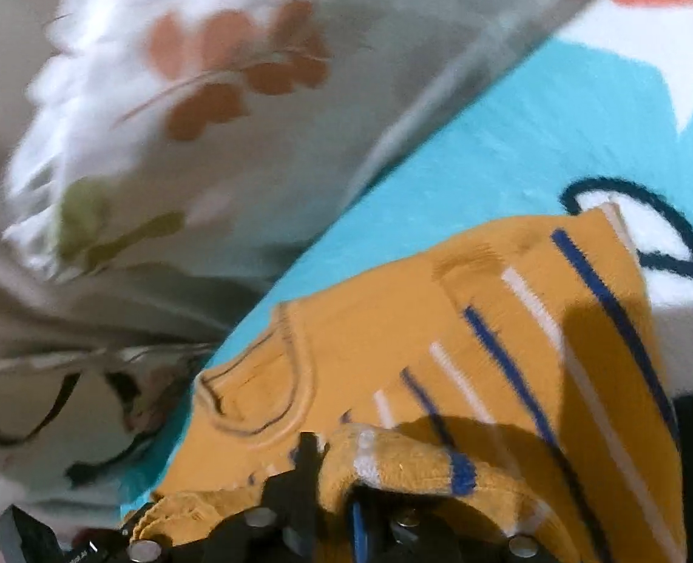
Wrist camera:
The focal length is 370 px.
### Which sits in front relative to the camera, the spot at [534, 329] or the spot at [192, 230]?
That's the spot at [534, 329].

### How much farther from the camera is the spot at [108, 252] than the spot at [562, 368], in metres?
The spot at [108, 252] is farther by 0.109 meters.

### If you stretched a string from the spot at [240, 241] straight to the spot at [108, 252], how long would it be, in metres?
They're about 0.088 meters apart.

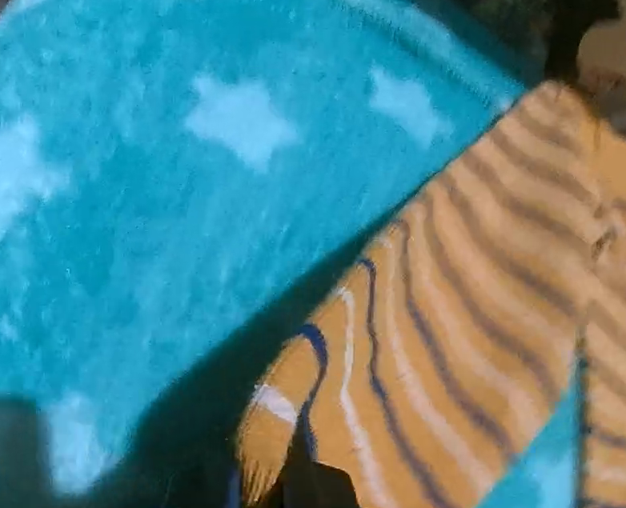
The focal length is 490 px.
### Which sits in front relative to the camera, the spot at [414, 217] or the spot at [465, 491]?
That's the spot at [465, 491].

### How much farther from the camera is the spot at [472, 79] than the spot at [291, 156], in metres?
The spot at [472, 79] is farther by 0.105 meters.

### If you stretched a string from the spot at [414, 217] straight to the spot at [465, 491], how long would it be, in metres?
They're about 0.115 meters apart.

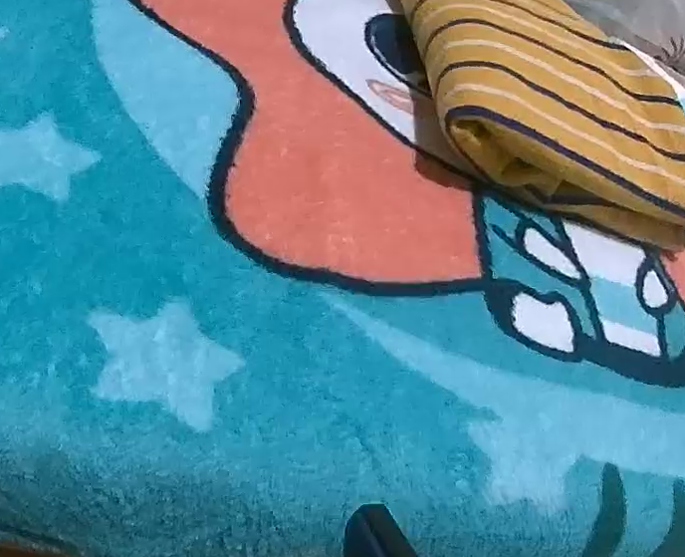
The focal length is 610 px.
### Which sits in front relative to the camera, the spot at [596, 148] or the spot at [580, 500]?
That's the spot at [580, 500].

### How much farther from the camera is the spot at [425, 96] than the spot at [488, 401], in metres?
The spot at [425, 96] is farther by 0.113 meters.

### If you stretched a string from the spot at [596, 148] straight to the spot at [664, 465], how long would it be, in metres?
They're about 0.169 meters apart.

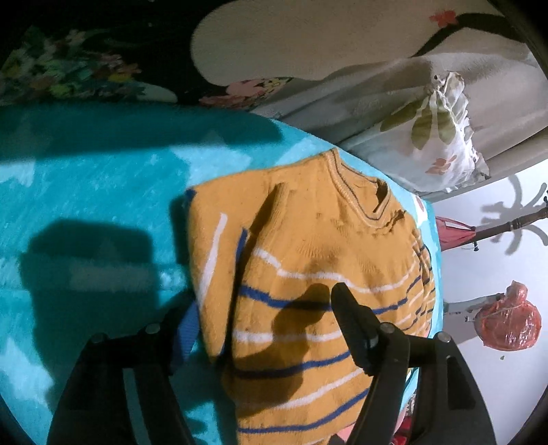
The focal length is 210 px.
### Which sits in front relative to the camera, the spot at [317, 302] or the spot at [109, 200]?
That's the spot at [109, 200].

### How much farther from the camera is the spot at [178, 257] than the spot at [299, 50], in metres?
The spot at [178, 257] is farther by 0.032 meters.

### If you stretched a string from the spot at [210, 323] straight to the spot at [299, 50], how long would it be, in metres?
They're about 0.140 meters apart.

